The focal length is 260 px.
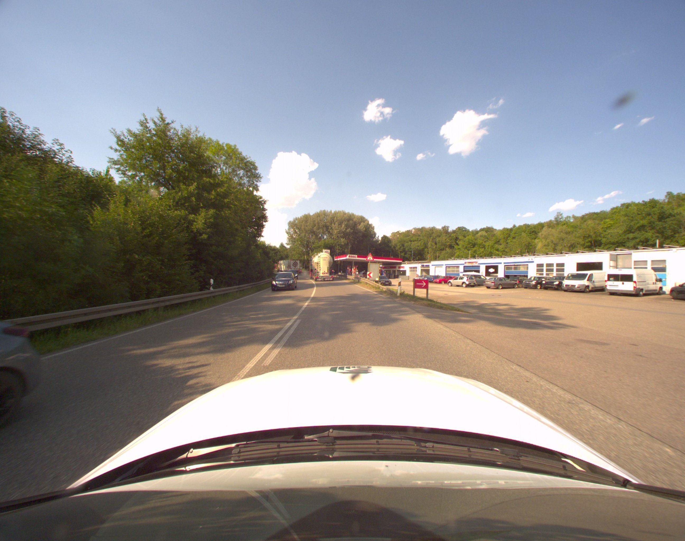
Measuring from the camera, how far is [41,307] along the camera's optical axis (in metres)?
3.07

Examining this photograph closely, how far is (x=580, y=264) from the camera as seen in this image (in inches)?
1393

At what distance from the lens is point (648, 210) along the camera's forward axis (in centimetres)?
5963

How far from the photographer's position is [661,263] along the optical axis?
24.8 metres

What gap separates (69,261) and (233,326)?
490 centimetres

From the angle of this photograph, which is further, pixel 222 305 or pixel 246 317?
pixel 222 305

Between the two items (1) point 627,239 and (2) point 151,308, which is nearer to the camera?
(2) point 151,308

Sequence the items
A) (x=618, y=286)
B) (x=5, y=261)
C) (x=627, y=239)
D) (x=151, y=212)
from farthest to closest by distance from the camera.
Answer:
(x=627, y=239), (x=618, y=286), (x=151, y=212), (x=5, y=261)

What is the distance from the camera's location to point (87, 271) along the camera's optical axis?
7.36 metres

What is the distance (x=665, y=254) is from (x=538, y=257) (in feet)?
38.1

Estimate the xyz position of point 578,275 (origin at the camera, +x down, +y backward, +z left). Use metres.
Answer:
(0.74, -27.77, -25.02)

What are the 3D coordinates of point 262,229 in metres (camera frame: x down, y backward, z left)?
(-8.50, -55.60, 18.43)

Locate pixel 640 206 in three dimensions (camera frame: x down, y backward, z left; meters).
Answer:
(-15.20, -63.40, -72.45)

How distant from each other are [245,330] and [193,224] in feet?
57.8

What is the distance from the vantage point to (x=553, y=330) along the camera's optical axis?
7.97m

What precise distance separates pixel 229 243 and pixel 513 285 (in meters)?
32.5

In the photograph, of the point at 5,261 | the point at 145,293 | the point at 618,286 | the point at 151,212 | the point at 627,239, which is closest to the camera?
the point at 5,261

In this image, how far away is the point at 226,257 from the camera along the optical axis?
20.9 meters

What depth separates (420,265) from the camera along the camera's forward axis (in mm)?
59640

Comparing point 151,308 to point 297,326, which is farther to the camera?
point 151,308

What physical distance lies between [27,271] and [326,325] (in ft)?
25.2

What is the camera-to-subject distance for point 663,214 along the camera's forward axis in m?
58.7

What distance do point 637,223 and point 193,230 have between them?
93.7 meters
